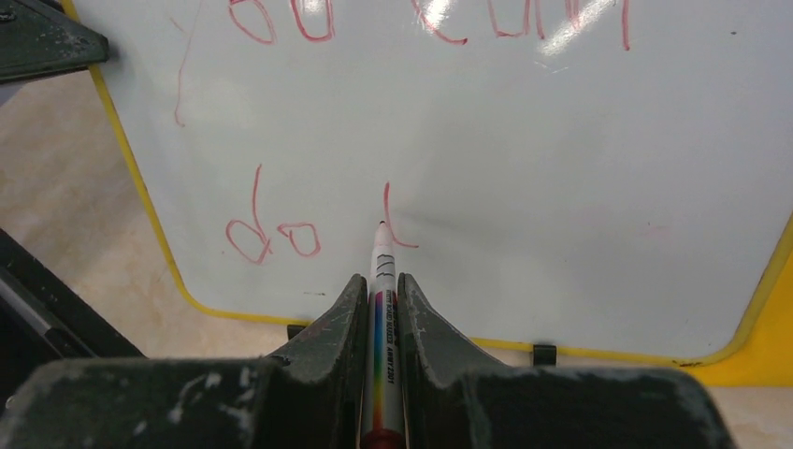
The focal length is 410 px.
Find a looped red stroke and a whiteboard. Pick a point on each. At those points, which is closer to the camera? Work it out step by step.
Looped red stroke: pixel (284, 224), depth: about 24.1 cm
Whiteboard: pixel (570, 126), depth: about 17.9 cm
Compare the depths: 17.9 < 24.1
Answer: whiteboard
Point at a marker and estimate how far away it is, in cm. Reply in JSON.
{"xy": [381, 416], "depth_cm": 8.7}
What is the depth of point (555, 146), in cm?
18.4
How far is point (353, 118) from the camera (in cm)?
19.9
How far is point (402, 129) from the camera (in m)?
0.197
